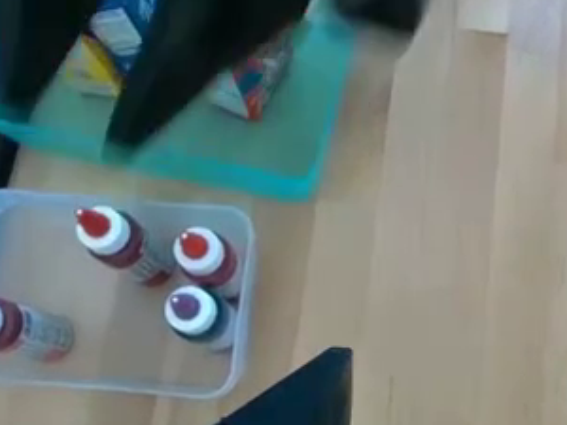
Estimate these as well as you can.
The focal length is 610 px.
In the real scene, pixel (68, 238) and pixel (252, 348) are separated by 16.5 cm, point to point.
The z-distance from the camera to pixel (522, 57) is 50.9 cm.
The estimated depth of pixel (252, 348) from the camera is 46.0 cm.
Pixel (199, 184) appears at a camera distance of 50.9 cm.
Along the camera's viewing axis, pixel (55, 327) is 46.1 cm out.
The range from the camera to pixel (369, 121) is 50.7 cm.
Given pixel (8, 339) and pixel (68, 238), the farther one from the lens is pixel (68, 238).
